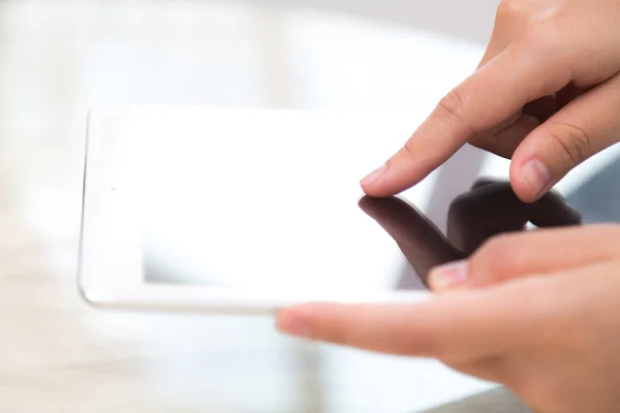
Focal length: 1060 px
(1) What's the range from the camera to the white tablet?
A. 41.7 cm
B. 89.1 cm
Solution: A.
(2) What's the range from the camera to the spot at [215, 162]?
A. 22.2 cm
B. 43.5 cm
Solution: B.
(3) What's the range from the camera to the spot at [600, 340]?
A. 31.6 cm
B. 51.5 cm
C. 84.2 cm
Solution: A.
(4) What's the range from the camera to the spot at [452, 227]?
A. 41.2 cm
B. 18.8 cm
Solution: A.
